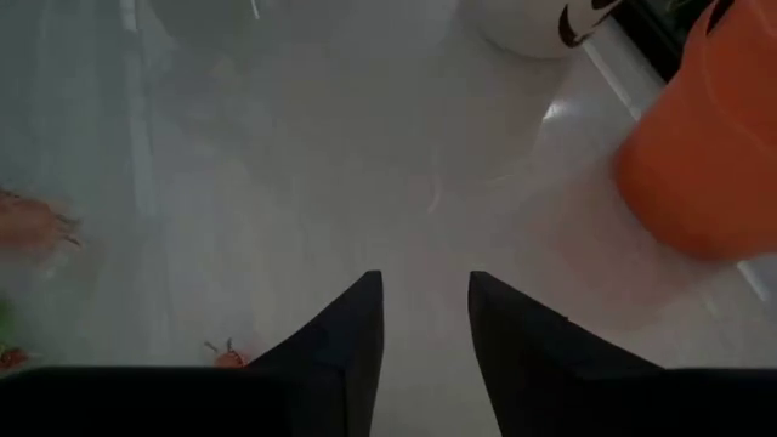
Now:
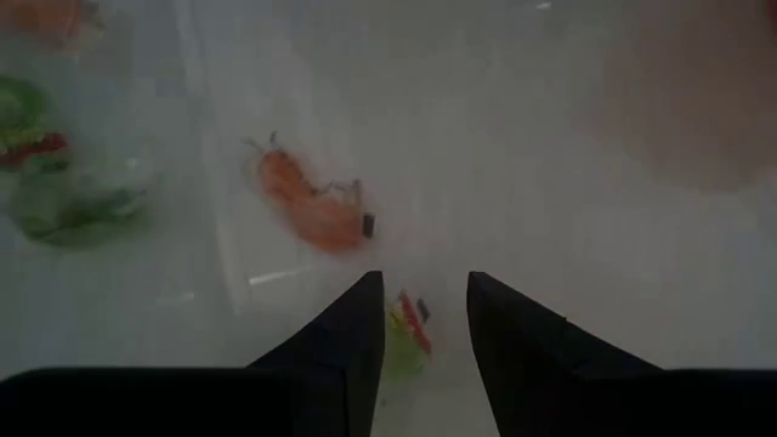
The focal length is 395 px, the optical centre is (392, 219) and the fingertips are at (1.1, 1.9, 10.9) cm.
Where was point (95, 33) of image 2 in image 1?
[73, 249]
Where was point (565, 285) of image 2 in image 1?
out of view
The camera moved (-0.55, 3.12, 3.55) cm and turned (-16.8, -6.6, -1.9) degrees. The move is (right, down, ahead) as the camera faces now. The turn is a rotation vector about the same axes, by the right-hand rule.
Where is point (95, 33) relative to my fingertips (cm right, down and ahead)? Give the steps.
In image 1: (73, 249)
Lens distortion: small
Without the rotation = (73, 249) rotated by (16.8, 6.6, 1.9) degrees = (137, 125)
Parallax in y = 125 - 33 = 92 px
Pixels from centre = 125 - 219 = -94 px
Depth = (focal length × move down - pixels from centre × move ahead) / parallax = (395 × 3.12 - (-94) × 3.55) / 92 = (1232.4 - (-333.7)) / 92 = 1566.1 / 92 = 17.0 cm
Right of the camera ≈ -13.0 cm
Down from the camera ≈ -8.2 cm
From the fingertips = (right, down, depth) - fingertips = (-13.0, -8.2, 17.0) - (1.1, 1.9, 10.9) = (-14.1, -10.1, 6.1) cm
Is that point where the fingertips would close? no
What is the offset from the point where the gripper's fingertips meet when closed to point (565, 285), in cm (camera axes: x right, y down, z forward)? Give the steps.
In image 1: out of view, so can't triangulate
Depth by eye ≈ 16.3 cm
Right of the camera = (x - centre x) × depth / focal length = (565 - 392) × 16.3 / 395 = 7.1 cm
Down from the camera = (y - centre y) × depth / focal length = (285 - 219) × 16.3 / 395 = 2.7 cm
From the fingertips = (right, down, depth) - fingertips = (7.1, 2.7, 16.3) - (1.1, 1.9, 10.9) = (6.0, 0.8, 5.4) cm
Is that point where the fingertips would close? no
